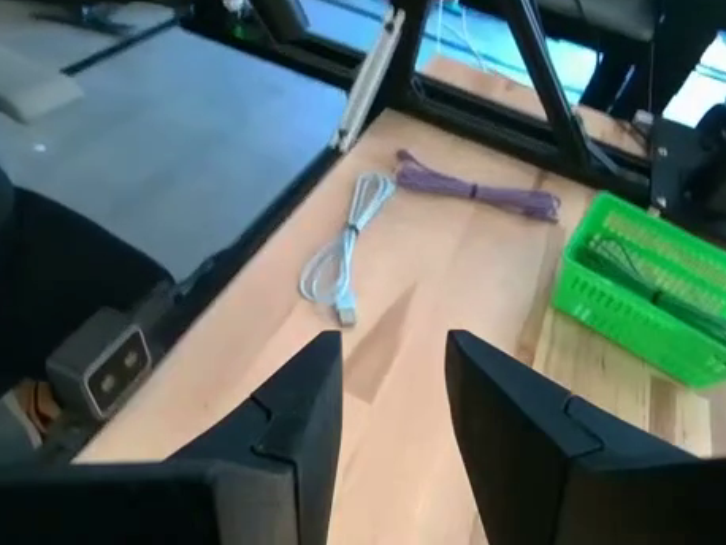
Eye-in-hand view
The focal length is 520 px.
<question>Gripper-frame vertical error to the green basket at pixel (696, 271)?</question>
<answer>10.4 cm down</answer>
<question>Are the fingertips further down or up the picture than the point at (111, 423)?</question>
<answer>up</answer>
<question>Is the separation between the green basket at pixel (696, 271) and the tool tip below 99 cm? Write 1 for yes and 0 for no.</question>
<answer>1</answer>
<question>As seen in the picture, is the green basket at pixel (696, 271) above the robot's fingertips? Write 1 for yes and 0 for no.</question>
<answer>1</answer>
